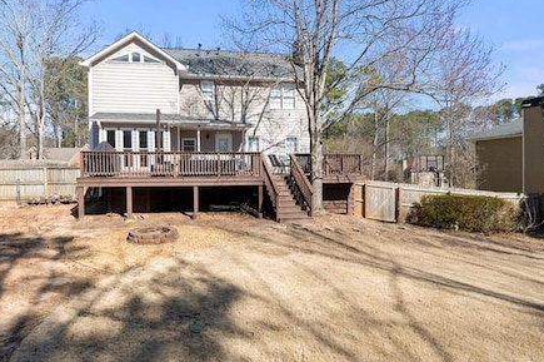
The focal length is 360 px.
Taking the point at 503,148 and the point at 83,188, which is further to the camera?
the point at 503,148

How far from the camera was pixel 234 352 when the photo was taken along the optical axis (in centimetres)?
395

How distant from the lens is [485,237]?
11897 mm

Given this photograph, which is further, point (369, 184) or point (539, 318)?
point (369, 184)

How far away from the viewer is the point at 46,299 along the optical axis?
482 cm

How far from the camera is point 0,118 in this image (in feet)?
86.0

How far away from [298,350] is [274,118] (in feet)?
49.0

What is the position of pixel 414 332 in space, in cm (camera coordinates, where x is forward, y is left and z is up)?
(475, -166, -178)

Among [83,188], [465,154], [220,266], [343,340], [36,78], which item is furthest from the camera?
[465,154]

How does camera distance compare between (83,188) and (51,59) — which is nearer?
(83,188)

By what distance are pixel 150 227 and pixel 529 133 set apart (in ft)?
53.5

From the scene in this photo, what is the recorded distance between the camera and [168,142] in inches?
600

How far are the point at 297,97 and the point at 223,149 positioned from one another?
4.71m

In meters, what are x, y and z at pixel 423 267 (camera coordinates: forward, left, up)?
(7.78, -2.92, -1.67)

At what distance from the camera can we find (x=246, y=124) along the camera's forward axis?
1658 cm

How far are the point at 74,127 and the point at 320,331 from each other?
45.4 metres

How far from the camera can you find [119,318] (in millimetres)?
4457

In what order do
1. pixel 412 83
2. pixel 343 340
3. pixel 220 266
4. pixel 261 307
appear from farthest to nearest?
pixel 412 83
pixel 220 266
pixel 261 307
pixel 343 340

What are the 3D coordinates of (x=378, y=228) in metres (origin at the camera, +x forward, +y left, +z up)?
(11.91, -3.21, -1.42)

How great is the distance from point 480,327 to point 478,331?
15 centimetres

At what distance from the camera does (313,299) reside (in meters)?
5.59

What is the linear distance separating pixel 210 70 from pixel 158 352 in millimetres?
15374

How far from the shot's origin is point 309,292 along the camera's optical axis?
232 inches
